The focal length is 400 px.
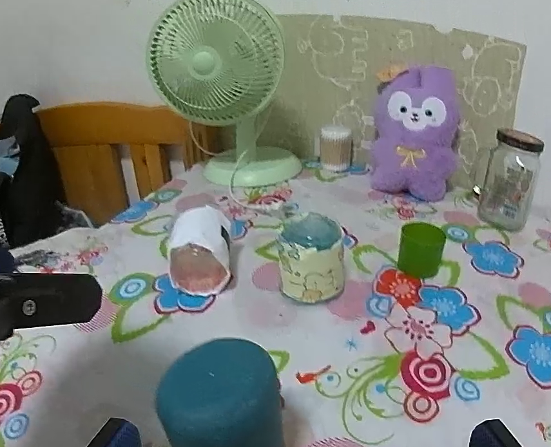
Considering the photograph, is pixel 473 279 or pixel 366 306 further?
pixel 473 279

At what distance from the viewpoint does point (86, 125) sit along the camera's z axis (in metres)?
0.918

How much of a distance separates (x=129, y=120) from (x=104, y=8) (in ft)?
0.994

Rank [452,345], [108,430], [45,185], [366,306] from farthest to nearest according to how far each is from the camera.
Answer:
[45,185], [366,306], [452,345], [108,430]

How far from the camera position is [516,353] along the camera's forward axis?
304mm

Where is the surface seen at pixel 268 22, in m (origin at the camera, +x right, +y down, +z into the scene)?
(-0.014, -0.283, 0.502)

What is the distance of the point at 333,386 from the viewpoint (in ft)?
0.943

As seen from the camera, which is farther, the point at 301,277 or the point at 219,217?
the point at 219,217

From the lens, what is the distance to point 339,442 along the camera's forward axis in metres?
0.242

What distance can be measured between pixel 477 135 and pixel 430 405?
512 millimetres

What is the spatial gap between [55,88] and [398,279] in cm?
103.9

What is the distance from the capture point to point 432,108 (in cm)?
56.7

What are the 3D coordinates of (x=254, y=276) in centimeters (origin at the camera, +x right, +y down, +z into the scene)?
(-2.3, 5.7, 42.4)

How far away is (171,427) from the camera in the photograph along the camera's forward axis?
0.155 meters

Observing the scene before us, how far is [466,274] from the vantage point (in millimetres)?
419

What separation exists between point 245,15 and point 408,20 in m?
0.276

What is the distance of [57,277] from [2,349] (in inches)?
12.22

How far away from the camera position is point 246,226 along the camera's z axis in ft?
1.736

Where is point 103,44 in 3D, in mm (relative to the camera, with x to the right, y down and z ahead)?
(-412, -454, 831)

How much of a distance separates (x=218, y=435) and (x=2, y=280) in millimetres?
109

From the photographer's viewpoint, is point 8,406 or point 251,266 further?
point 251,266

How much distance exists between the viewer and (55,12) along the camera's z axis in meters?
0.844

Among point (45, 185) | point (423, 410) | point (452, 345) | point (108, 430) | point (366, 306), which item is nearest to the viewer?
point (108, 430)
